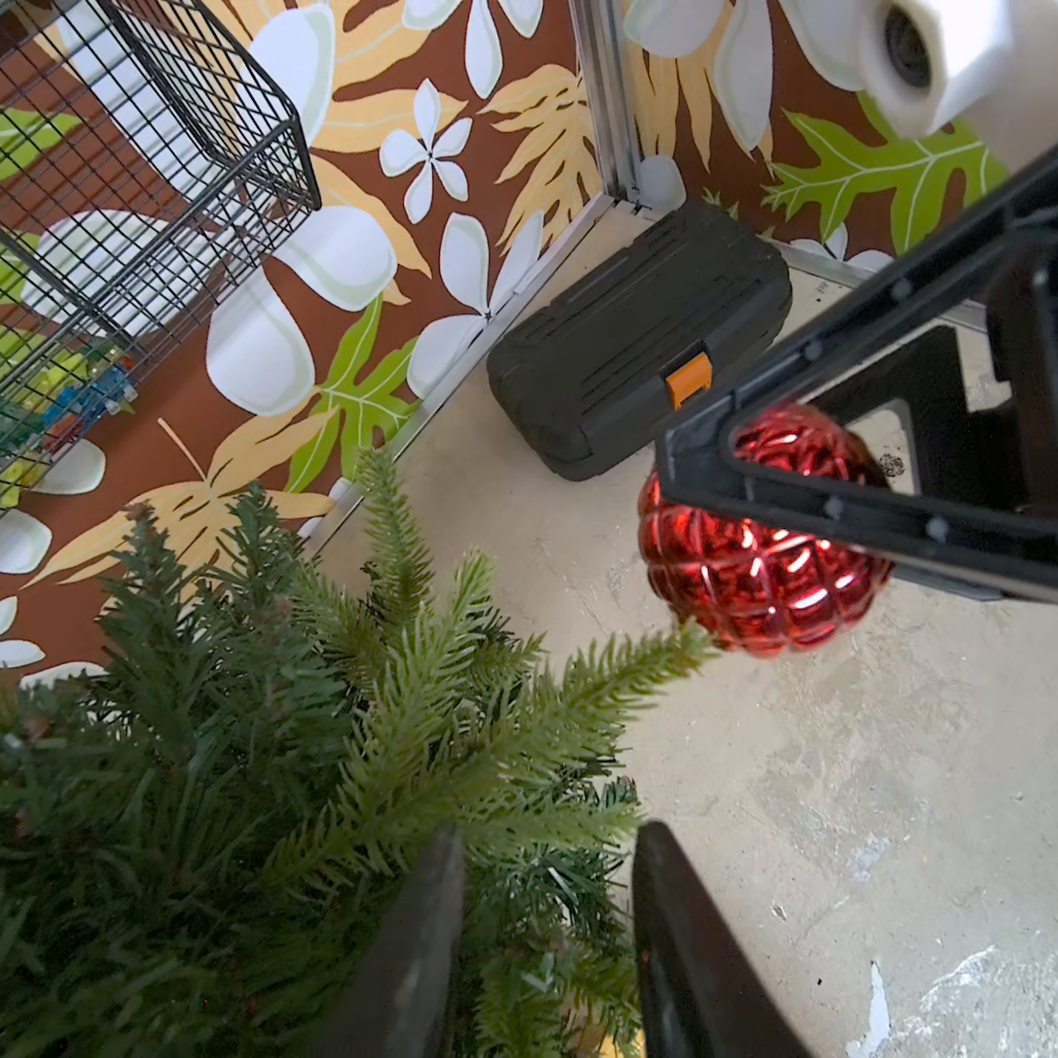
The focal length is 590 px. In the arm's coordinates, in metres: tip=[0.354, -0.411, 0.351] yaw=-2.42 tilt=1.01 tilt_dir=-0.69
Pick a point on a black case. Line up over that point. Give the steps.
Black case: at (641, 338)
Spot straight below the gripper: (681, 876)
Gap right in the image ≈ 0.015 m (as if seen from straight overhead; perspective puts the point's pixel left of the landing spot)
Gap up in the image ≈ 0.355 m
Image right, in the arm's axes = (cos(yaw), sin(yaw)) = (cos(-2.42), sin(-2.42)) = (-0.751, -0.661)
Image up, in the arm's axes = (-sin(yaw), cos(yaw)) = (0.661, -0.751)
Move = gap right · image right + gap up · image up = 0.015 · (-0.751, -0.661) + 0.355 · (0.661, -0.751) = (0.223, -0.277) m
Target = tip + move = (0.354, -0.411) + (0.223, -0.277) = (0.577, -0.688) m
Length of the move = √(0.223² + (-0.277)²) = 0.356 m
Lined up to begin with (within 0.02 m)? 0.356 ≥ 0.02, so no
